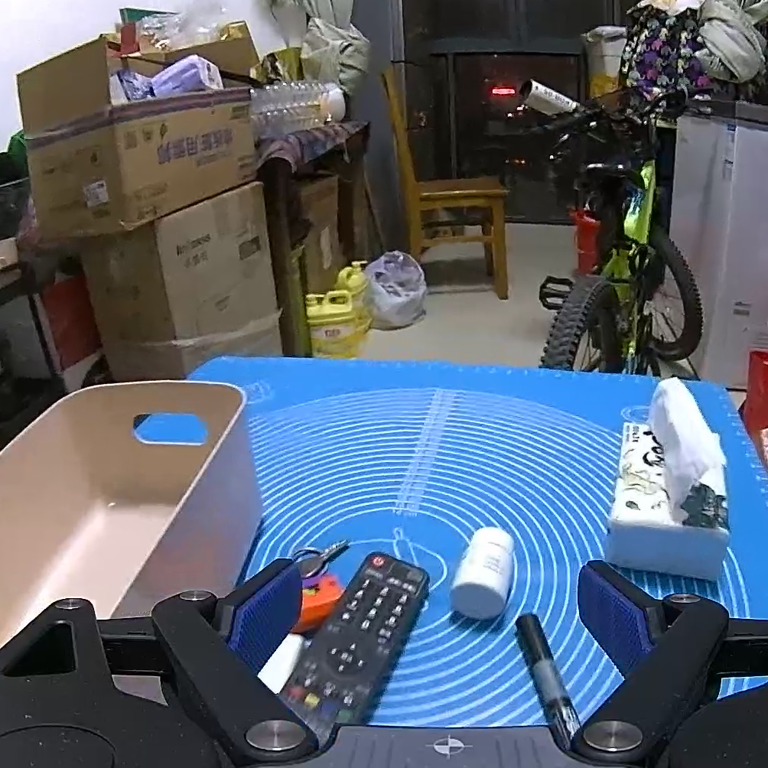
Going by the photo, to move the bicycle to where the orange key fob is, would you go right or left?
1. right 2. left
2
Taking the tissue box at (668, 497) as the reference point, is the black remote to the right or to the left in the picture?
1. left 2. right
1
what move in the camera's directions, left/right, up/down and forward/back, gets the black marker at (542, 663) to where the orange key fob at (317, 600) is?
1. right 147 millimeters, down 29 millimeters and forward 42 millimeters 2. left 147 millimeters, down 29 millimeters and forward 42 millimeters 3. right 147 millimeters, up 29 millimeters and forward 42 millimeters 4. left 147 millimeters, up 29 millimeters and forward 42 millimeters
4
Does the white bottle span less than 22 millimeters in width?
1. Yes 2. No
2
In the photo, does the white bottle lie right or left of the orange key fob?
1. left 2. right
2
